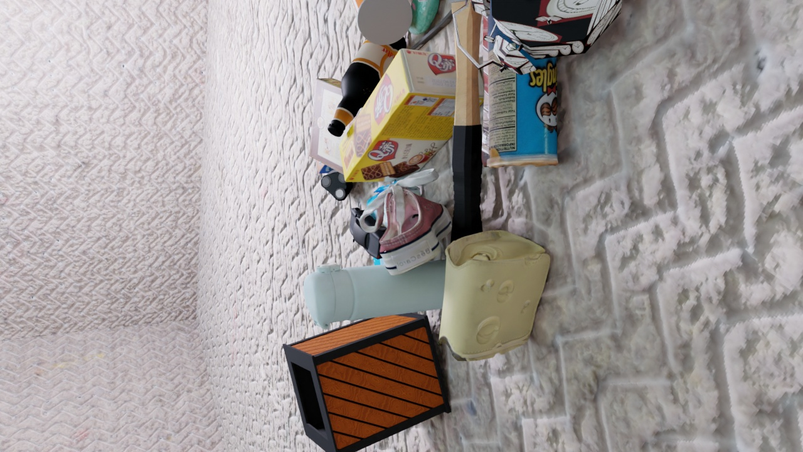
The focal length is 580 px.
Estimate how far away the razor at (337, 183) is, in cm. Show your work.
Edges: (321, 170), (348, 195)
True size across the view ≈ 6.9 cm
Size in pixels = √((348 − 321)² + (195 − 170)²) = 37 px
Distance from the camera = focal length × true size ÷ size in pixels = 580 × 6.9 ÷ 37 = 108.2 cm
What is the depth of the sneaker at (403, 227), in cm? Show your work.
Edges: (378, 251), (451, 219)
True size across the view ≈ 9.6 cm
Size in pixels = √((451 − 378)² + (251 − 219)²) = 80 px
Distance from the camera = focal length × true size ÷ size in pixels = 580 × 9.6 ÷ 80 = 69.6 cm
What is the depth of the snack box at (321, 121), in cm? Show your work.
Edges: (325, 78), (327, 166)
True size across the view ≈ 15.1 cm
Size in pixels = √((327 − 325)² + (166 − 78)²) = 88 px
Distance from the camera = focal length × true size ÷ size in pixels = 580 × 15.1 ÷ 88 = 99.5 cm
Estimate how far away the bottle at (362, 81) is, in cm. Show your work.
Edges: (403, 37), (331, 134)
True size across the view ≈ 17.5 cm
Size in pixels = √((403 − 331)² + (134 − 37)²) = 121 px
Distance from the camera = focal length × true size ÷ size in pixels = 580 × 17.5 ÷ 121 = 83.9 cm
